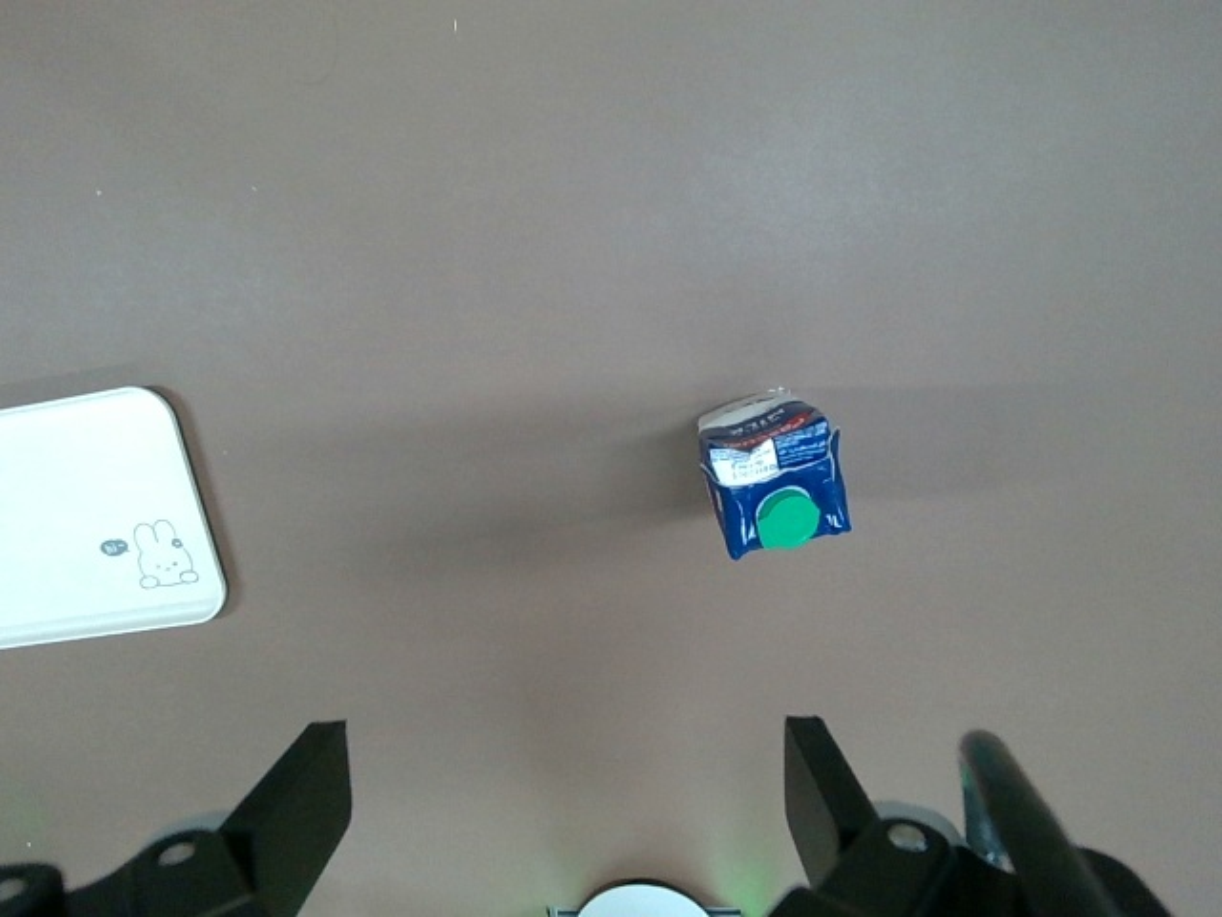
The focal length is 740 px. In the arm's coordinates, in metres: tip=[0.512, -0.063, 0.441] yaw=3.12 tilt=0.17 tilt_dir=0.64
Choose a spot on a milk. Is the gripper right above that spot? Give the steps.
Milk: pixel (774, 488)
Where the gripper would land: (669, 415)
Gap right in the image ~ 0.066 m
Gap up in the image ~ -0.008 m
Image right, in the arm's axes = (cos(yaw), sin(yaw)) = (cos(3.12), sin(3.12)) = (-1.000, 0.022)
Image up, in the arm's axes = (-sin(yaw), cos(yaw)) = (-0.022, -1.000)
Move = gap right * image right + gap up * image up = 0.066 * (-1.000, 0.022) + (-0.008) * (-0.022, -1.000) = (-0.066, 0.009) m
New position = tip + move = (0.512, -0.063) + (-0.066, 0.009) = (0.446, -0.054) m
Length of the move = sqrt((-0.066)**2 + 0.009**2) = 0.067 m
Lined up (within 0.02 m)? 0.067 >= 0.02, so no
